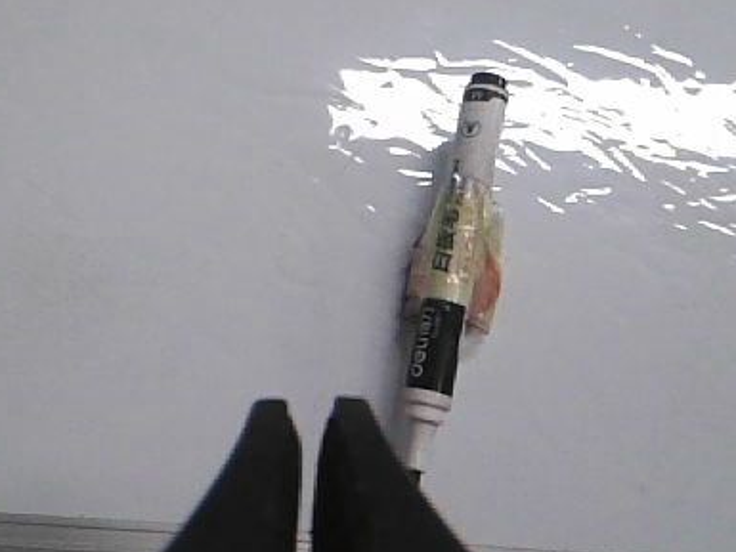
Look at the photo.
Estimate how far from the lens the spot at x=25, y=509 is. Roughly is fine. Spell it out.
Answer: Twenty-eight centimetres.
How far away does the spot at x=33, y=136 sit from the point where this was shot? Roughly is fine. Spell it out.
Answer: Thirty-two centimetres.
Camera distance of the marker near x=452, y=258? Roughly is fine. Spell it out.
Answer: Thirty centimetres.
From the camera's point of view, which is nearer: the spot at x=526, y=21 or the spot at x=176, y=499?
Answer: The spot at x=176, y=499.
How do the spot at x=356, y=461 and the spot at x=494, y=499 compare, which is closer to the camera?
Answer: The spot at x=356, y=461.
